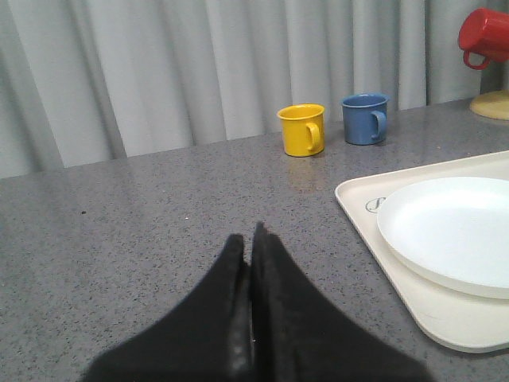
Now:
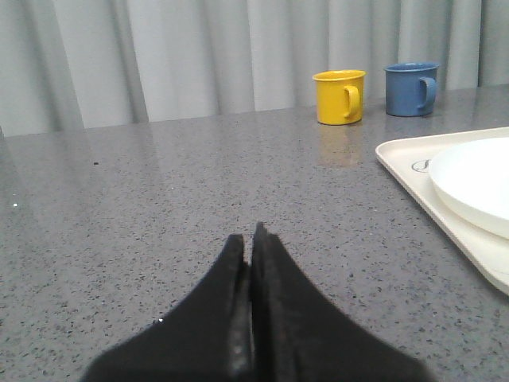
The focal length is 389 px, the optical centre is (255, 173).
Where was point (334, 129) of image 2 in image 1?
[300, 161]
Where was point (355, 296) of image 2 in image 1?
hidden
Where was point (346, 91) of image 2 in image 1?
[308, 128]
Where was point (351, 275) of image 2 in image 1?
hidden
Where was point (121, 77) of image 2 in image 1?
[97, 117]
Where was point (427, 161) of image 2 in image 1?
[379, 199]
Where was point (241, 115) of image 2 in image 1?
[214, 145]
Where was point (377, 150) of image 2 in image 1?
[336, 191]
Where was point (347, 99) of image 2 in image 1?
[309, 135]
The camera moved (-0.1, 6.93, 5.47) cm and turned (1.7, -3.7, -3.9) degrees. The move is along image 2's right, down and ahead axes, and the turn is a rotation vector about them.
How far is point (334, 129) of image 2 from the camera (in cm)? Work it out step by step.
In image 1: (300, 161)
Lens distortion: small
With the camera's turn undone = (300, 161) rotated by (-1.7, 3.7, 3.9) degrees = (326, 176)
Parallax in y = 176 − 129 = 47 px
Pixels from centre = 176 − 173 = 3 px
Depth = (focal length × move down − pixels from centre × move ahead) ÷ parallax = (389 × 6.93 − 3 × 5.47) ÷ 47 = (2695.77 − 16.41) ÷ 47 = 2679.36 ÷ 47 = 57.0 cm
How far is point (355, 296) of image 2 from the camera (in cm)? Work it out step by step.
In image 1: hidden, so can't triangulate
Depth ≈ 23.2 cm
